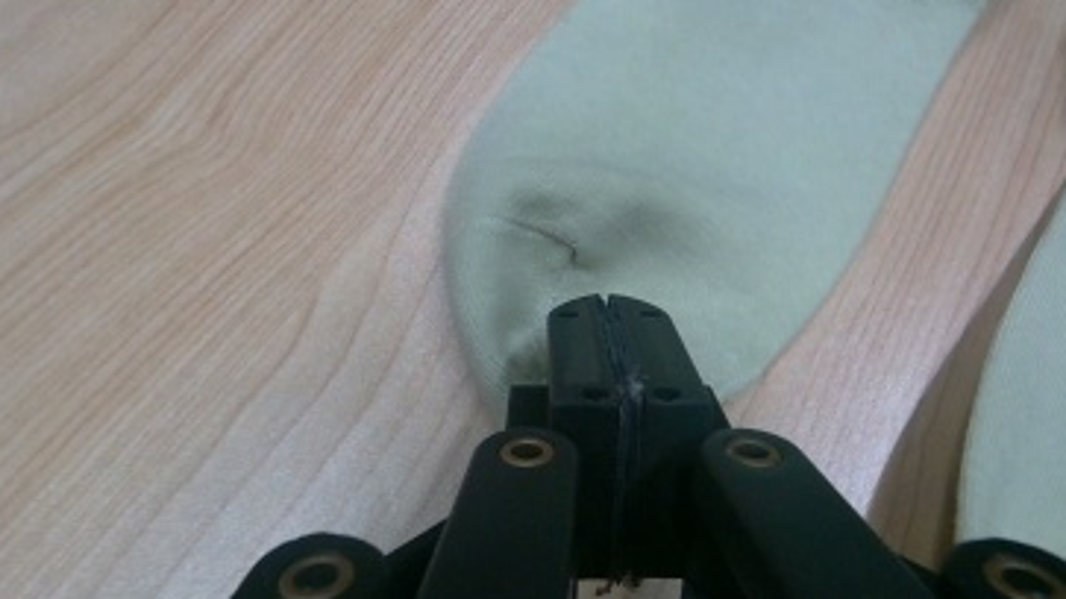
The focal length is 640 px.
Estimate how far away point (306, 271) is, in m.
0.12
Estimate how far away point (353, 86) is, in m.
0.14
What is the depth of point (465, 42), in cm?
14.8
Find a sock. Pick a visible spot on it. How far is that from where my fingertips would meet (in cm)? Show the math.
Where the fingertips would meet: pixel (597, 374), depth ≈ 11.4 cm
Sock: pixel (688, 148), depth ≈ 11.7 cm
Forward = object depth − fingertip depth = 11.7 − 11.4 = 0.3 cm
Right of the fingertips ≈ 1.7 cm
Down from the fingertips ≈ -4.1 cm
Total distance = √(forward² + right² + down²) = √(0.3² + 1.7² + (-4.1)²) = 4.4 cm
